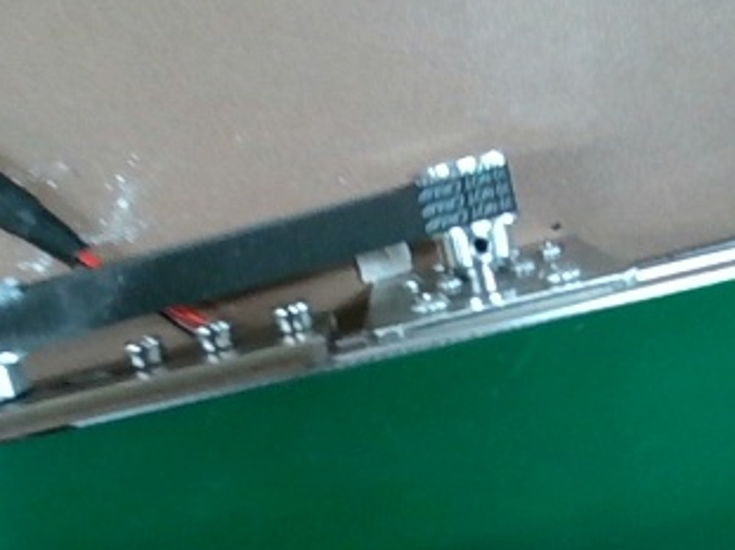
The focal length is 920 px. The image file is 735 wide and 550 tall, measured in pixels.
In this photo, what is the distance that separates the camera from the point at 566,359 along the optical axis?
16.0cm

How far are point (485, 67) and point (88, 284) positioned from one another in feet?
0.35

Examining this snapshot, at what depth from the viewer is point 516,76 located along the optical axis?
0.22m

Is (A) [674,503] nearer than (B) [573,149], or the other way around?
(A) [674,503]

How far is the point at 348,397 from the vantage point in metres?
0.16

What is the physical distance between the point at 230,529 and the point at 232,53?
113 mm

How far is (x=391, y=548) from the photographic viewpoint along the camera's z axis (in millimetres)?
166

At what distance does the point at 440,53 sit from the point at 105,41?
78mm

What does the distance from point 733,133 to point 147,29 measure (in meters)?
0.14

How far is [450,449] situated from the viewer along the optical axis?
0.16 m

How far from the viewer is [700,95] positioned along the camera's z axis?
0.22 m

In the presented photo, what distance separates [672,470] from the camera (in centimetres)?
16.2

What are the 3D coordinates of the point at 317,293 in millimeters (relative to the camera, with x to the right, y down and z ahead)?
(-11, 4, 199)

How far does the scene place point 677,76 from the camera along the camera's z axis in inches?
8.68

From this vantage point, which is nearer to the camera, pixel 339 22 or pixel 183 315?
pixel 183 315

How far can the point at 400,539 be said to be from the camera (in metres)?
0.17

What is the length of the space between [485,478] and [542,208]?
8.4cm

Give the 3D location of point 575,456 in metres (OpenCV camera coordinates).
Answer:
(0.037, 0.033, 0.162)

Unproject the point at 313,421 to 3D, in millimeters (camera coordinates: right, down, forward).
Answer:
(-10, 27, 163)

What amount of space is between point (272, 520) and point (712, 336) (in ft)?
0.28

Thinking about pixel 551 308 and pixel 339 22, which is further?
pixel 339 22
